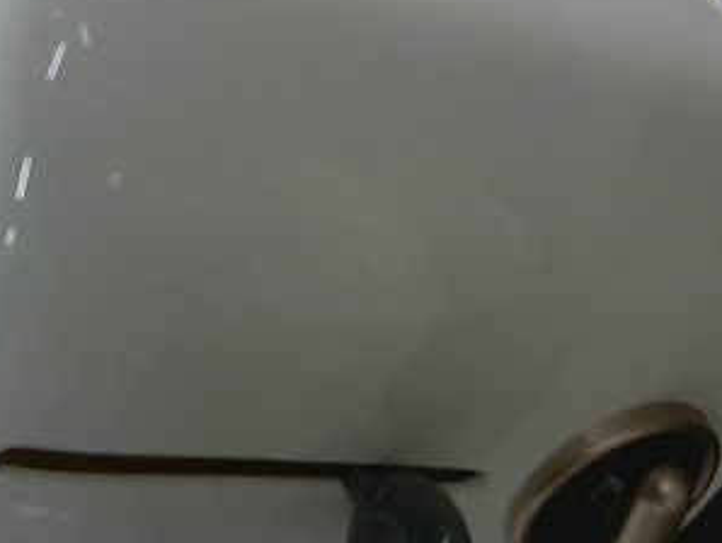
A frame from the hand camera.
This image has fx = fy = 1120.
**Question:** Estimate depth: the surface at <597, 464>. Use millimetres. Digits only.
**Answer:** 185

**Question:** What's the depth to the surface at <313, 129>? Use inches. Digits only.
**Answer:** 5.8

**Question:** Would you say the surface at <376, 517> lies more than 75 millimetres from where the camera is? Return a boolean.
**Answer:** True

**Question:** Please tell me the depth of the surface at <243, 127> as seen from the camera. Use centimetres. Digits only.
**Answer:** 14.3

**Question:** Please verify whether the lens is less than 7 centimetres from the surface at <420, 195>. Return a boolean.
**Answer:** False

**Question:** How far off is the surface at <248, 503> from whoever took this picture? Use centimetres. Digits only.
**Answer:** 17.0

